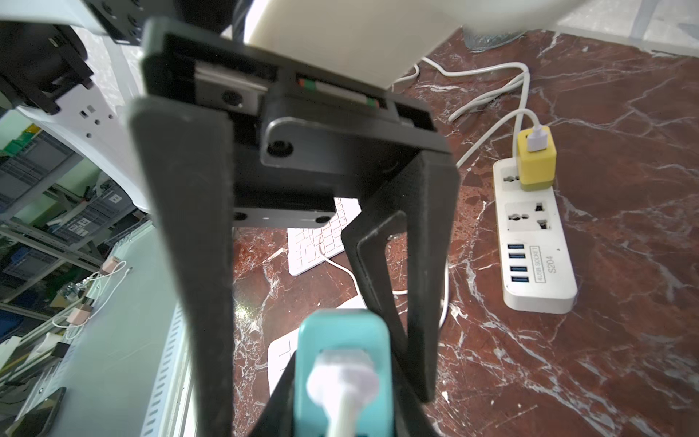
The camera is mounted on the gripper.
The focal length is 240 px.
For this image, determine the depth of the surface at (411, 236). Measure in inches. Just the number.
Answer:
4
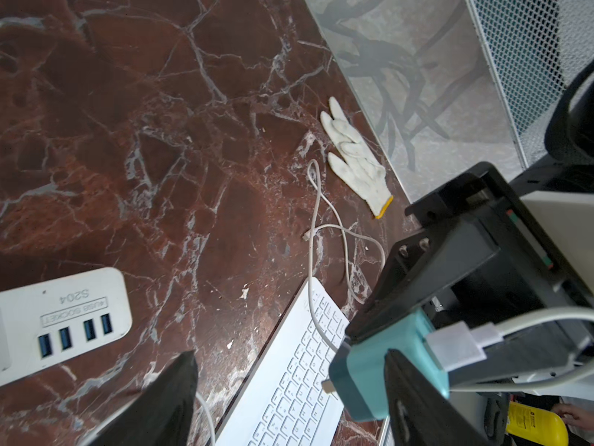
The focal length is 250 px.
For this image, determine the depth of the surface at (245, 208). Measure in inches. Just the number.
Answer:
12
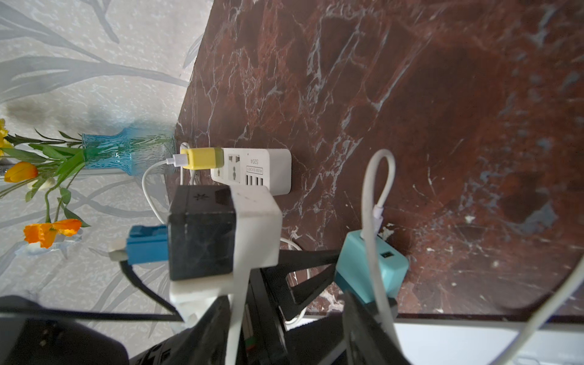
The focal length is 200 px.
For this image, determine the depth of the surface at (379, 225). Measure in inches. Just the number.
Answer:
6
